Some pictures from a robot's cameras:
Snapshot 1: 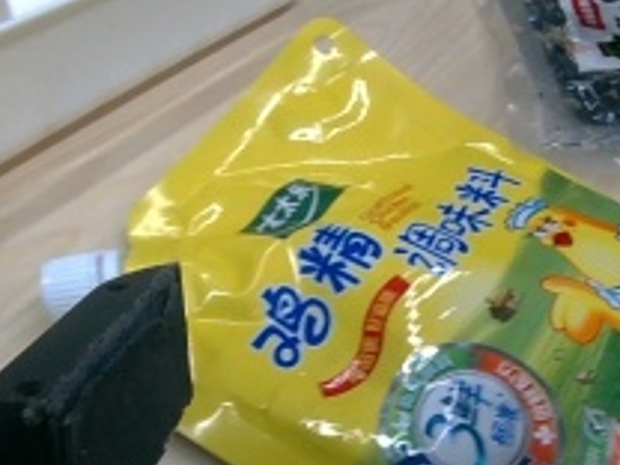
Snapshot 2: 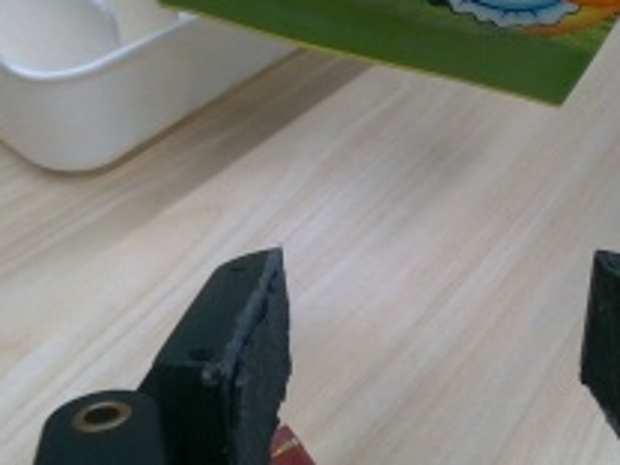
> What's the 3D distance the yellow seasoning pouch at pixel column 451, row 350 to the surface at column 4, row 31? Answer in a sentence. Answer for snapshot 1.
Taking depth into account, the yellow seasoning pouch at pixel column 451, row 350 and the surface at column 4, row 31 are 16.2 centimeters apart.
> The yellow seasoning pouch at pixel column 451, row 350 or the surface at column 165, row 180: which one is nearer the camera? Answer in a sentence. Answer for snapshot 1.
In the comparison between the yellow seasoning pouch at pixel column 451, row 350 and the surface at column 165, row 180, the closer to the camera is the yellow seasoning pouch at pixel column 451, row 350.
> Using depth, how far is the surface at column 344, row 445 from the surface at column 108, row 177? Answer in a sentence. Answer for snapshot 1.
The Euclidean distance from the surface at column 344, row 445 to the surface at column 108, row 177 measures 13.9 centimeters.
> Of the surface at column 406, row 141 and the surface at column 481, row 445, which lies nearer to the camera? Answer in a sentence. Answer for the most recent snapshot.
Of the surface at column 406, row 141 and the surface at column 481, row 445, nearest the camera position is the surface at column 481, row 445.
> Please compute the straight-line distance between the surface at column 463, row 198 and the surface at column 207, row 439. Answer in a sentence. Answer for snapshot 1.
The actual distance between the surface at column 463, row 198 and the surface at column 207, row 439 is close to 10.8 centimeters.
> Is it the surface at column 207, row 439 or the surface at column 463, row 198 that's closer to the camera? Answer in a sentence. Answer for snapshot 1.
Weighing the surface at column 207, row 439 against the surface at column 463, row 198 for camera distance, the nearer is the surface at column 207, row 439.
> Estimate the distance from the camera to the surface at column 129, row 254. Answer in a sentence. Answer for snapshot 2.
The distance from the camera to the surface at column 129, row 254 is 23.0 centimeters.
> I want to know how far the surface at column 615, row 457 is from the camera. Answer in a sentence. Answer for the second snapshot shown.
Looking through the camera, the surface at column 615, row 457 is about 19.2 centimeters away.
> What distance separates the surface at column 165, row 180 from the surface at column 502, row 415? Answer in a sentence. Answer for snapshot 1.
The surface at column 165, row 180 and the surface at column 502, row 415 are 13.0 centimeters apart.
